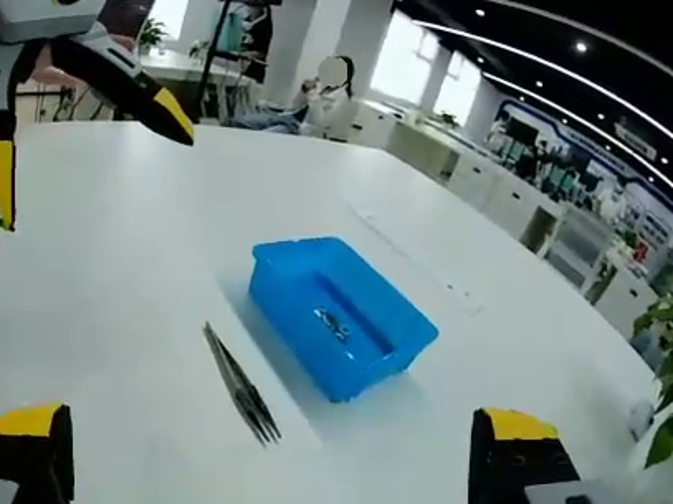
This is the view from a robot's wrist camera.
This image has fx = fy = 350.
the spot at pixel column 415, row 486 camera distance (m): 0.229
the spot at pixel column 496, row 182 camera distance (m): 2.431
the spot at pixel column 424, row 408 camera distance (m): 0.306
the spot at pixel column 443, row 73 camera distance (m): 5.512
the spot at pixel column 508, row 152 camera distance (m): 4.465
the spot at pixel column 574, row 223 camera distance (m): 2.035
